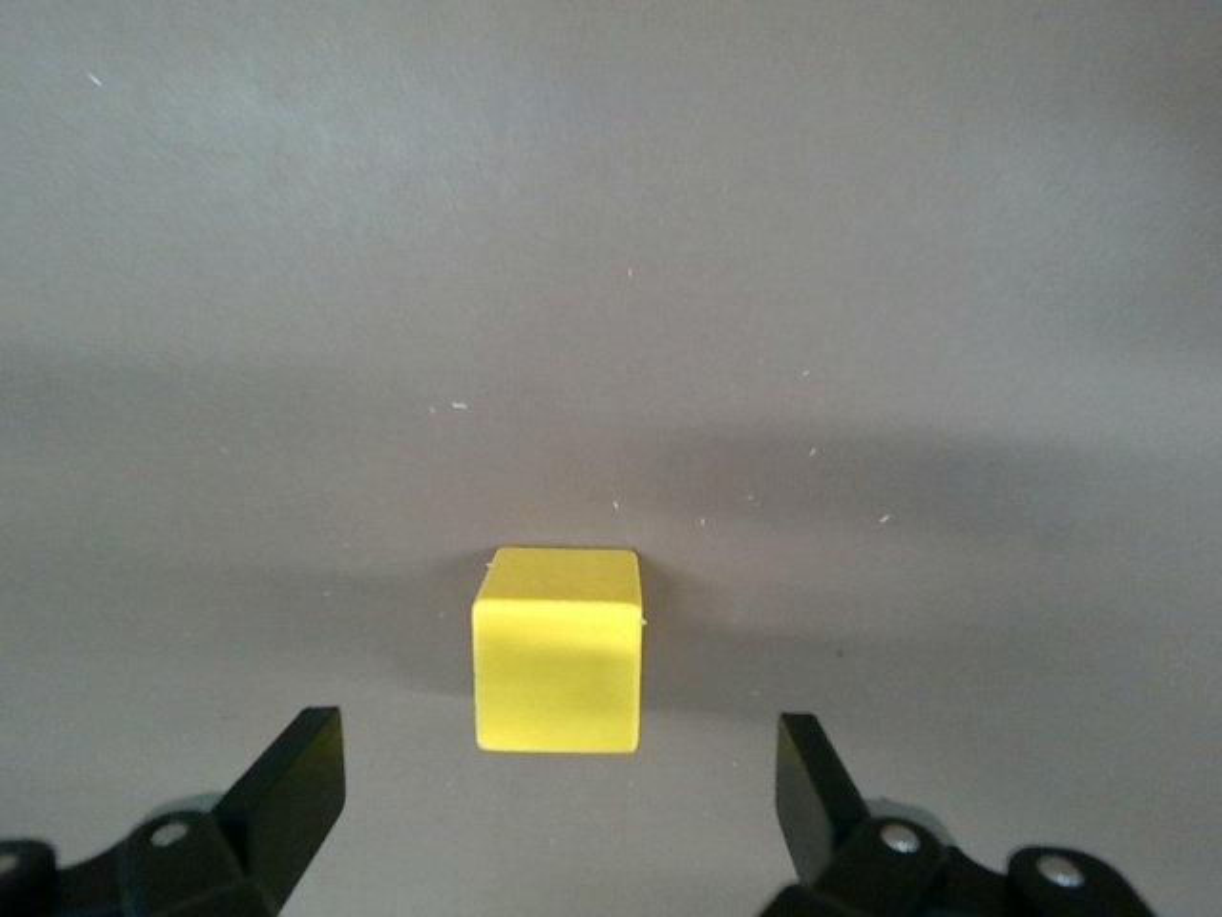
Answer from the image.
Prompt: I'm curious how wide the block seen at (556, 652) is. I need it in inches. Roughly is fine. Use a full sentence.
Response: The real width of the block seen at (556, 652) is roughly 2 inches.

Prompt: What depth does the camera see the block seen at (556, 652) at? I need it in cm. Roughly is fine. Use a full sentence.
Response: In camera coordinates, the block seen at (556, 652) has a depth of 22 centimetres.

